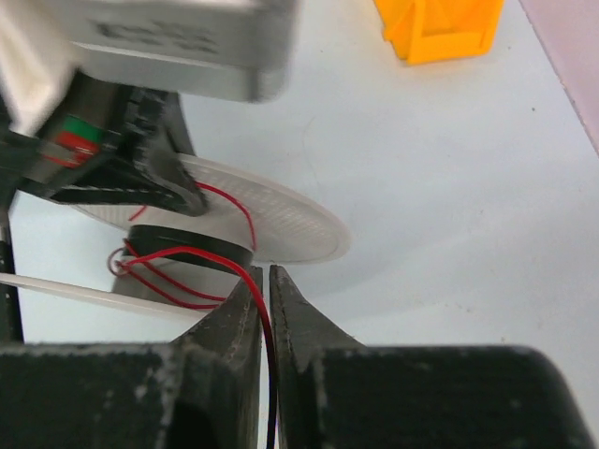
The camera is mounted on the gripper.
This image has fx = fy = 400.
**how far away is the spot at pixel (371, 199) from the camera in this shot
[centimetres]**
45 cm

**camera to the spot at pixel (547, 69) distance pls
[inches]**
23 in

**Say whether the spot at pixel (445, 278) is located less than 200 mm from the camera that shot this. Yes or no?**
No

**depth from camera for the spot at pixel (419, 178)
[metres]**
0.48 m

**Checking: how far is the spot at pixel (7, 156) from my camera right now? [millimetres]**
102 mm

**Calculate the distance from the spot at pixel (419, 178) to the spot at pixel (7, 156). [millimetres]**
437 mm

